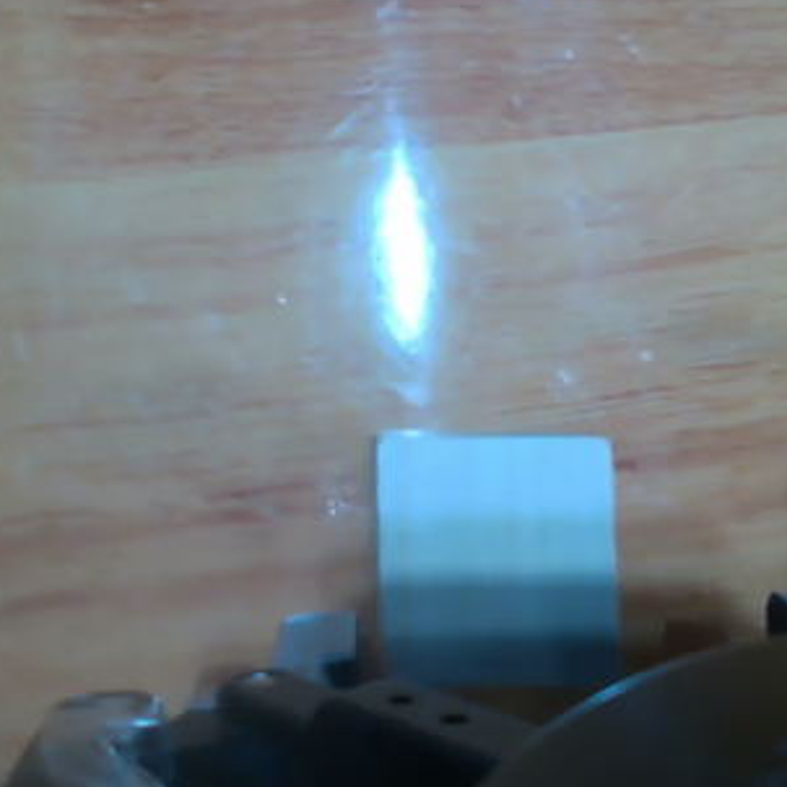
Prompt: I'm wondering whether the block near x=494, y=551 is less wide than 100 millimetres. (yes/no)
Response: yes

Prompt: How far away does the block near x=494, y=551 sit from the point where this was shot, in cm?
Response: approximately 28.8 centimetres

